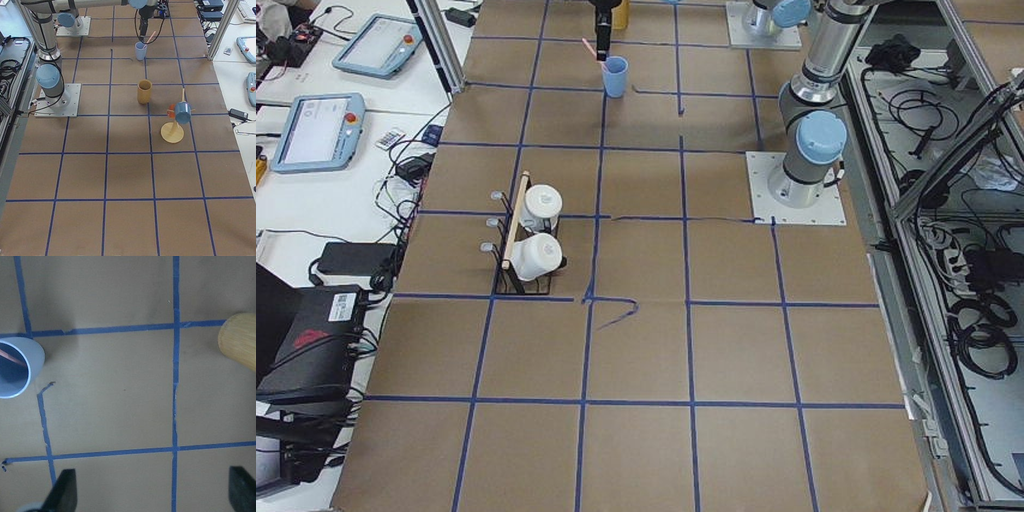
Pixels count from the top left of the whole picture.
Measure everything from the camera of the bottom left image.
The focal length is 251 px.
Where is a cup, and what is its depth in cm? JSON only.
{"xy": [1, 369], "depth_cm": 38.4}
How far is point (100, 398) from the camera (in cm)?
45.7
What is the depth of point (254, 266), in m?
0.40
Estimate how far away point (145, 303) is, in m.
0.41
